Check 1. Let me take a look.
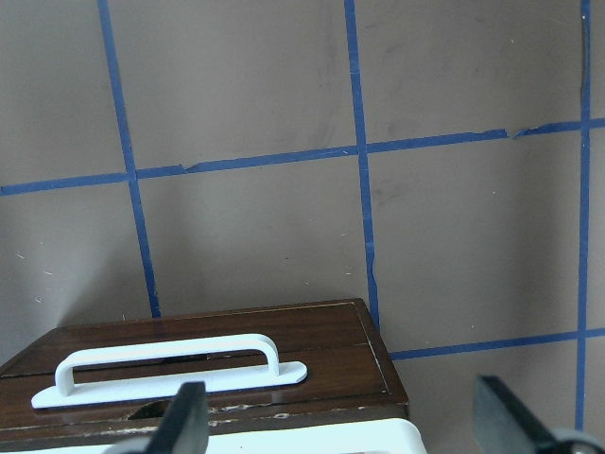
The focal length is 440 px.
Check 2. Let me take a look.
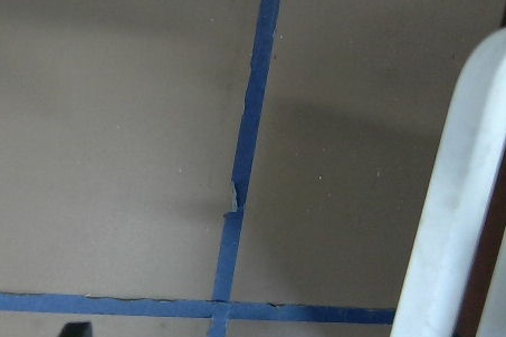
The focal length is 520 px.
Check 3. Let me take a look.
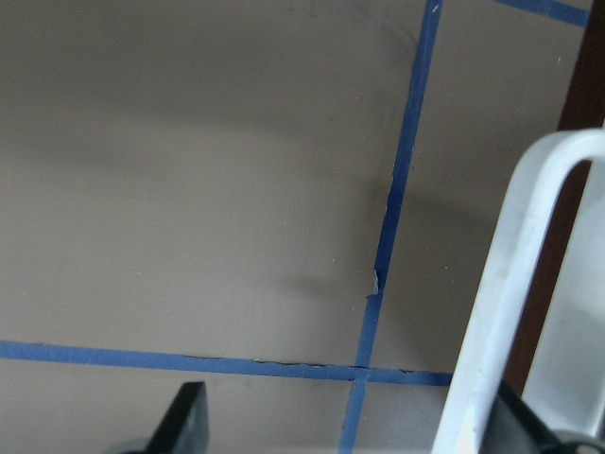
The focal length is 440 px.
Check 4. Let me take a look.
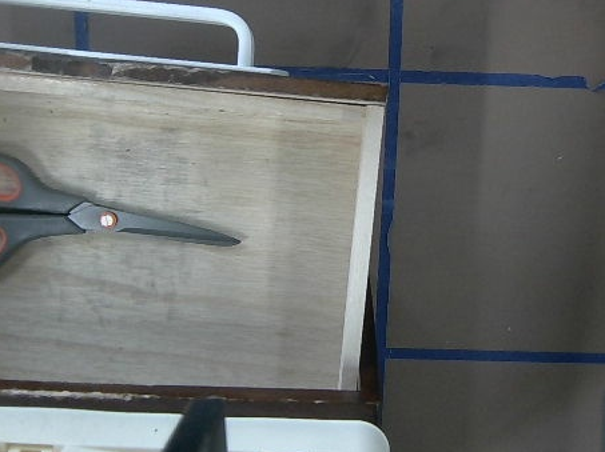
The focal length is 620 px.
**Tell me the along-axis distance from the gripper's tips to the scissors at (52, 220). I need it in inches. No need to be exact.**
8 in.

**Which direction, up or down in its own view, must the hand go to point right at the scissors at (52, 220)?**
Looks like up.

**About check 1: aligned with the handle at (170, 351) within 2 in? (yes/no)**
No.

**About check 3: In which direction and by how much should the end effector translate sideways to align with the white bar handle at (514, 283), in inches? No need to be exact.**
My estimate is 2 in to the right.

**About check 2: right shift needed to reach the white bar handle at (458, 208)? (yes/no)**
Yes.

